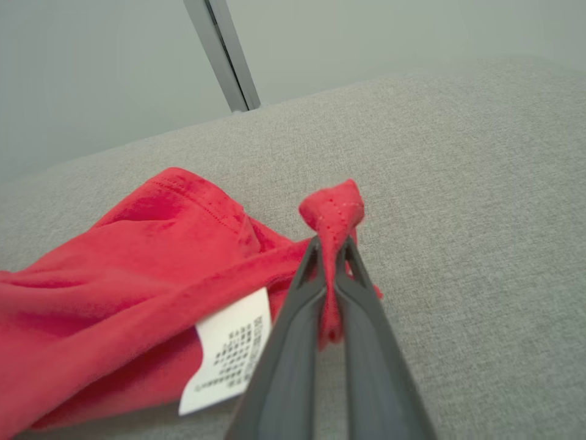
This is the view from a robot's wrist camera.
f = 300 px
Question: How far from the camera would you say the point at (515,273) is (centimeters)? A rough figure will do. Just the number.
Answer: 14

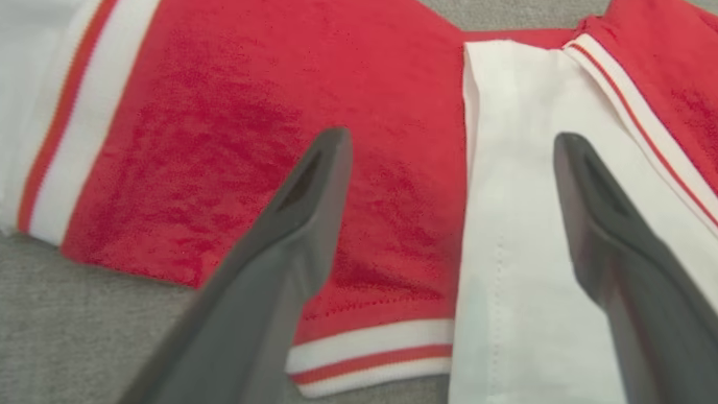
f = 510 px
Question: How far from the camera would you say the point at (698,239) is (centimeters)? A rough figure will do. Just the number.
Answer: 16

